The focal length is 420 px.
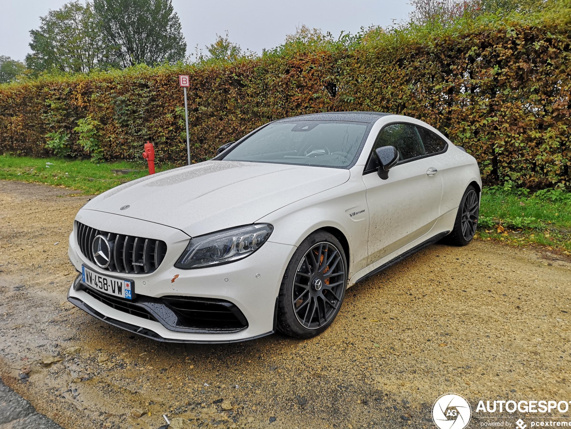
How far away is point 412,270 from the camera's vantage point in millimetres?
4133

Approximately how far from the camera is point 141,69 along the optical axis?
39.3 feet

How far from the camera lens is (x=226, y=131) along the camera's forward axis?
405 inches

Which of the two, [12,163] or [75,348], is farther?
[12,163]

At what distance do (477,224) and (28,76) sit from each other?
45132 mm

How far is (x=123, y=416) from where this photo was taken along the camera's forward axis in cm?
211

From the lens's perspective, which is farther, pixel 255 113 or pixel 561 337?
pixel 255 113

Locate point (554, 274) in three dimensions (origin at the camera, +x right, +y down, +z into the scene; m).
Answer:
(2.59, 0.57, 4.02)

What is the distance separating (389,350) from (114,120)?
39.7 feet

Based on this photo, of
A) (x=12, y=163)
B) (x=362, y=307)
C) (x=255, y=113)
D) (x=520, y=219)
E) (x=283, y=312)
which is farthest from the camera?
(x=12, y=163)

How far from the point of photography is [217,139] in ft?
34.4

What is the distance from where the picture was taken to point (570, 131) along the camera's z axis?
6.24 metres

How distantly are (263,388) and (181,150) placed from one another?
9746 millimetres

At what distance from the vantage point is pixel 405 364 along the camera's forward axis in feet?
8.32

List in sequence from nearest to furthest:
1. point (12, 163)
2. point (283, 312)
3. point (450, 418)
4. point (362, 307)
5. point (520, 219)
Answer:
point (450, 418), point (283, 312), point (362, 307), point (520, 219), point (12, 163)

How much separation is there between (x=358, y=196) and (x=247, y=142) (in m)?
1.59

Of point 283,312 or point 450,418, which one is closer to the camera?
point 450,418

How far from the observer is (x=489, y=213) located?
585 cm

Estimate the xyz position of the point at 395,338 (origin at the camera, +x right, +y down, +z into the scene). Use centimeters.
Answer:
(75, 84, 285)

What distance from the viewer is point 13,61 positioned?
65.6 metres

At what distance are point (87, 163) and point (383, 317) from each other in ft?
40.7

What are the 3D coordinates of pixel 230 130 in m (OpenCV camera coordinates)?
(-1.33, -2.04, 10.18)

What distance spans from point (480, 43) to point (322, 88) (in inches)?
117
